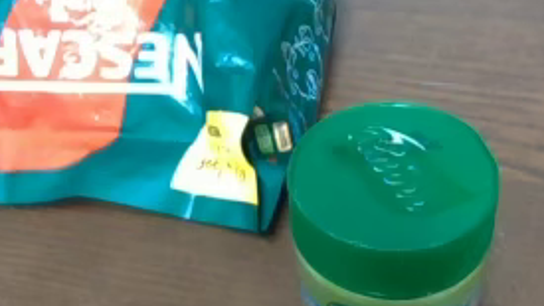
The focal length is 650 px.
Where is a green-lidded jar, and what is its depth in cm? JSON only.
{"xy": [392, 168], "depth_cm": 19.9}
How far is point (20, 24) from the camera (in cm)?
28.9
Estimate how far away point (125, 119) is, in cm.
29.4
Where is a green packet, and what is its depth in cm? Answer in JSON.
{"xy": [101, 76], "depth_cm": 29.1}
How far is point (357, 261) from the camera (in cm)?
18.4
